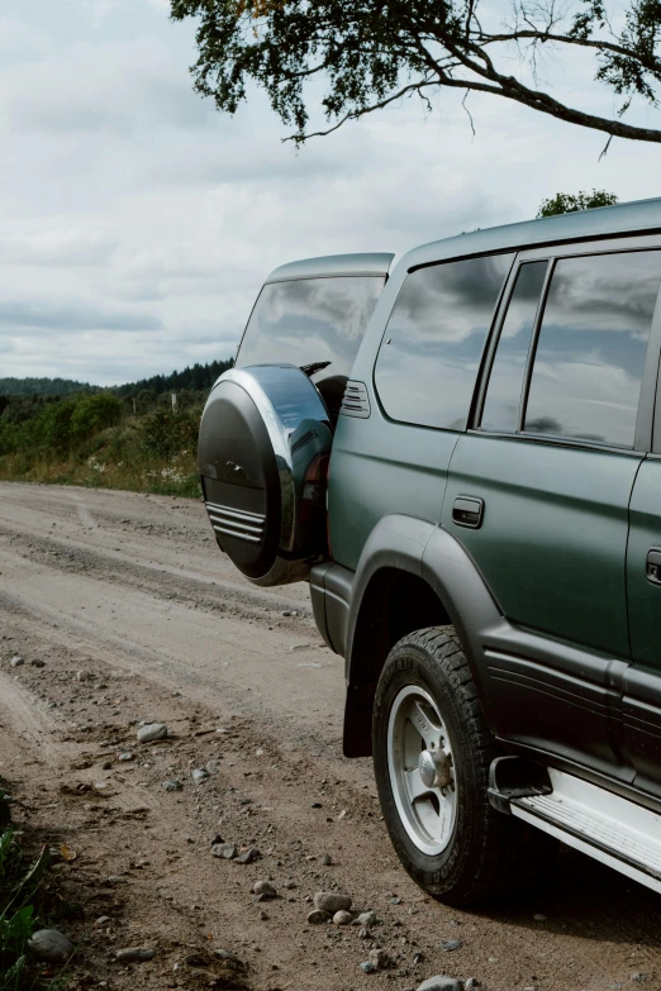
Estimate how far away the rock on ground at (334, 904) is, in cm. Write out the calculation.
Opposite edges: (313, 903), (352, 903)
Physical span ≈ 13.4 cm
Span in the image = 352 - 313 = 39 px
Focal length ≈ 1080 px
Distance from the camera = focal length × physical span / span in the image = 1080 × 13.4 / 39 = 371.1 cm
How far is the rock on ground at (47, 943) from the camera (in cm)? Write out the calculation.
Opposite edges: (28, 945), (73, 946)
Physical span ≈ 13.9 cm
Span in the image = √((73 - 28)² + (946 - 945)²) = 45 px
Distance from the camera = focal length × physical span / span in the image = 1080 × 13.9 / 45 = 333.6 cm
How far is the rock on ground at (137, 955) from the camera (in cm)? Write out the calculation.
Opposite edges: (114, 957), (156, 953)
Physical span ≈ 12.9 cm
Span in the image = √((156 - 114)² + (957 - 953)²) = 42 px
Distance from the camera = focal length × physical span / span in the image = 1080 × 12.9 / 42 = 331.7 cm
